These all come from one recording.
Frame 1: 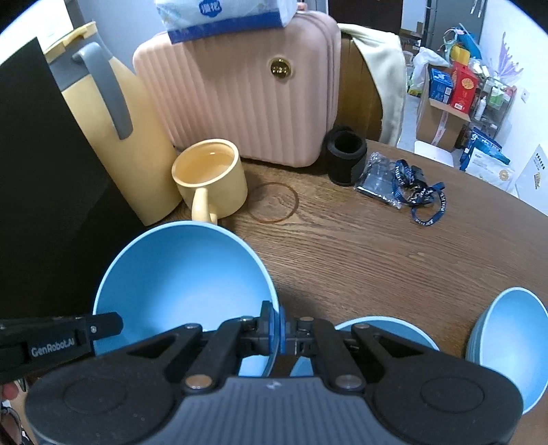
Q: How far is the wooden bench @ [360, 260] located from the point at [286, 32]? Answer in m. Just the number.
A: 0.289
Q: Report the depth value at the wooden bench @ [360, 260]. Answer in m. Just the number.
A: 0.315
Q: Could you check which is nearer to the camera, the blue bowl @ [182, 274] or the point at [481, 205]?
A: blue bowl @ [182, 274]
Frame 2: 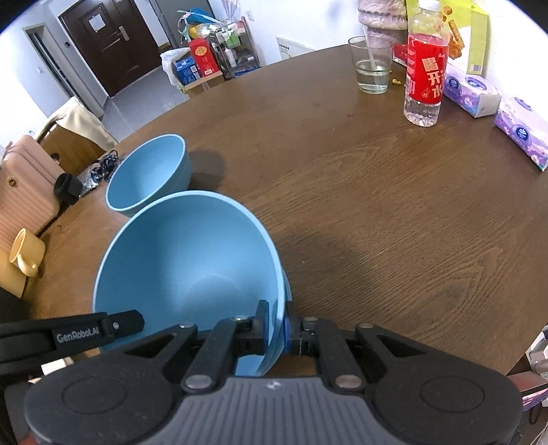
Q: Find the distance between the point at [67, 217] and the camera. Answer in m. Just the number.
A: 0.475
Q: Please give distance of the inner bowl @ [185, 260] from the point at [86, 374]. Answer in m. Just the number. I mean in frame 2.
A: 0.153
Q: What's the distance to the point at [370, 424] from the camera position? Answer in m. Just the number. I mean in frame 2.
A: 0.041
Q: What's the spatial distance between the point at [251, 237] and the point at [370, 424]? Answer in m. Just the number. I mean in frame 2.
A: 0.136
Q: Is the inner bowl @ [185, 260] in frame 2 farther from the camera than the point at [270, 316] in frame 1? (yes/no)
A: Yes
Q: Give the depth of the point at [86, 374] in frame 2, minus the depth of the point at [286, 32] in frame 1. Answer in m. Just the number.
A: -0.153
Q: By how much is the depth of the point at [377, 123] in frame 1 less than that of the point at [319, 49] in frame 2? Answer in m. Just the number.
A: 0.383
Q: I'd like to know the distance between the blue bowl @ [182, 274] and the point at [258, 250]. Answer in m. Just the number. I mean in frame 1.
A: 0.147
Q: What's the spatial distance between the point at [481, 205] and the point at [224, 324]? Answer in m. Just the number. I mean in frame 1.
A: 0.468
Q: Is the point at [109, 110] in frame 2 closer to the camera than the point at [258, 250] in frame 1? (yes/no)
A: No
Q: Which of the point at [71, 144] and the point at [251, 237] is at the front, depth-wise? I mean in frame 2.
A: point at [251, 237]
